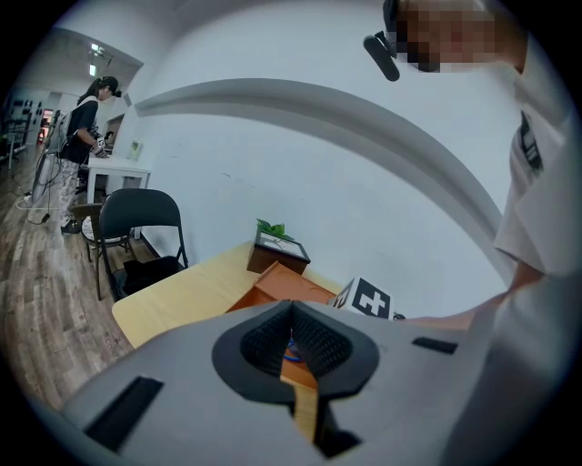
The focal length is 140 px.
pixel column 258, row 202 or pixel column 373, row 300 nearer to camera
pixel column 373, row 300
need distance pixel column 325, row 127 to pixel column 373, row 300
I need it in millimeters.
721
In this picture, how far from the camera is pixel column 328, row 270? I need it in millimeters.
669
